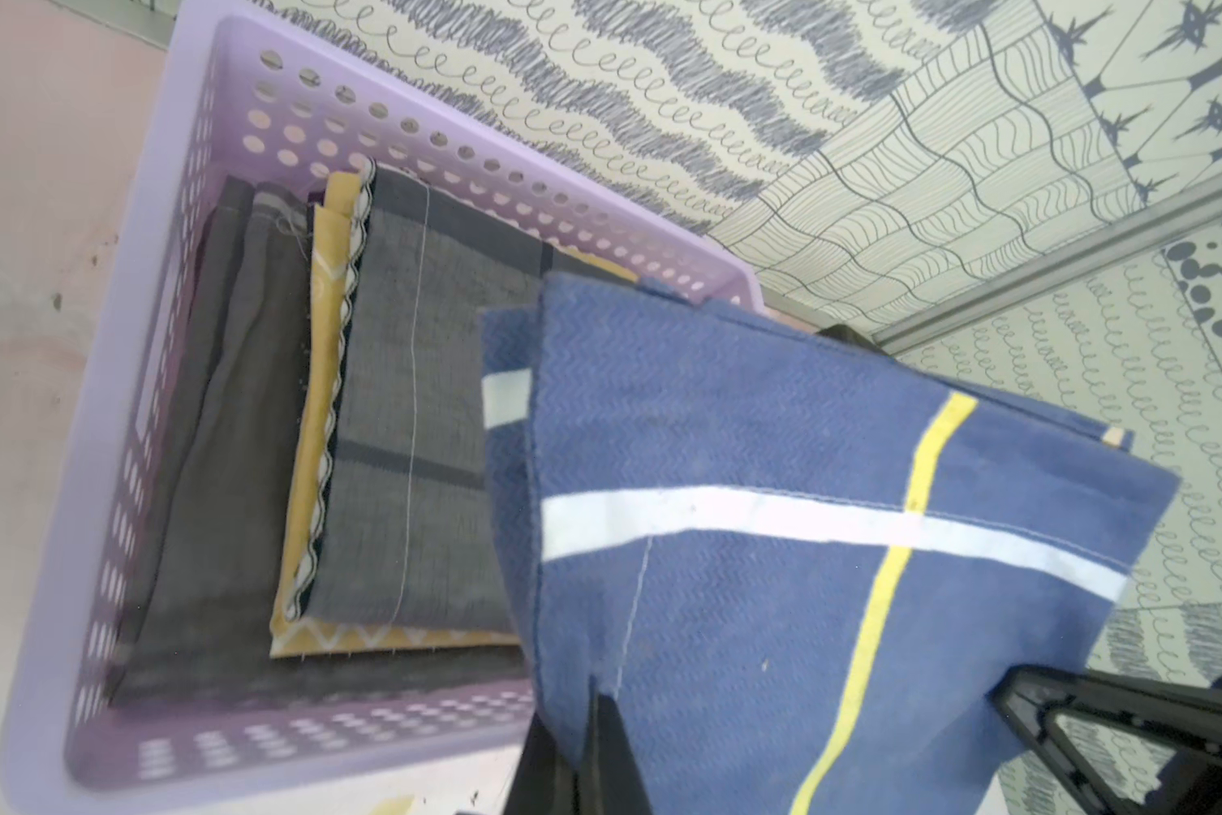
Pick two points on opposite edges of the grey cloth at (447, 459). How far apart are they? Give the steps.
True span ≈ 17.6 cm
Edges: (417, 626), (493, 218)
Span in the image = √((493 − 417)² + (626 − 218)²) = 415 px
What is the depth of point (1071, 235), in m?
0.55
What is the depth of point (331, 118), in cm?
24.7
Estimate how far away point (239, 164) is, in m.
0.26
